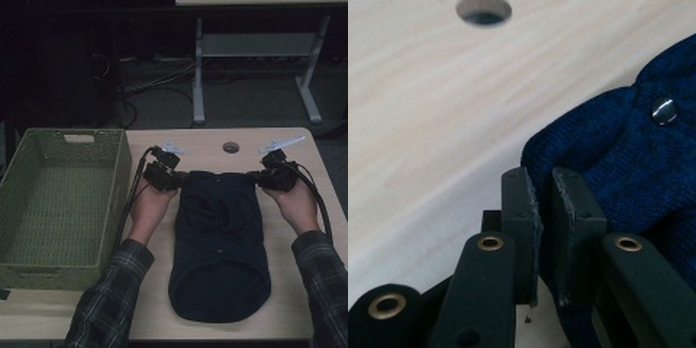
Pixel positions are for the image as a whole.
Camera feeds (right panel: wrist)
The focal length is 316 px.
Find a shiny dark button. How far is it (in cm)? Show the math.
Pixel: (665, 110)
Opposite edges: (655, 102), (672, 120)
Size in pixels = sqrt((672 - 655)^2 + (120 - 102)^2) = 25 px
True size ≈ 1.1 cm
Distance = focal length * true size / size in pixels = 316 * 1.1 / 25 = 13.9 cm
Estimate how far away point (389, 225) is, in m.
0.176
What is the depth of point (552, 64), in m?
0.252
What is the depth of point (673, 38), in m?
0.281
